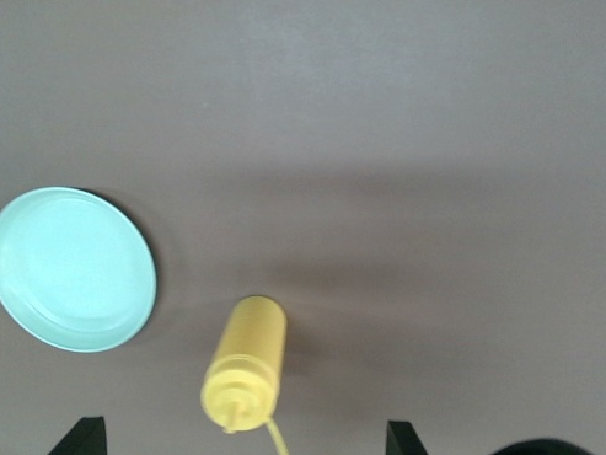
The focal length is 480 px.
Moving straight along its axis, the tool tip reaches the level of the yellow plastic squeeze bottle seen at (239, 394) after 22.3 cm.
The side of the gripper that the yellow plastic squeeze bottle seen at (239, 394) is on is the left.
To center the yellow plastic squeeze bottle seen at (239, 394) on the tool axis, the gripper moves 2.3 cm to the left and 8.0 cm down.
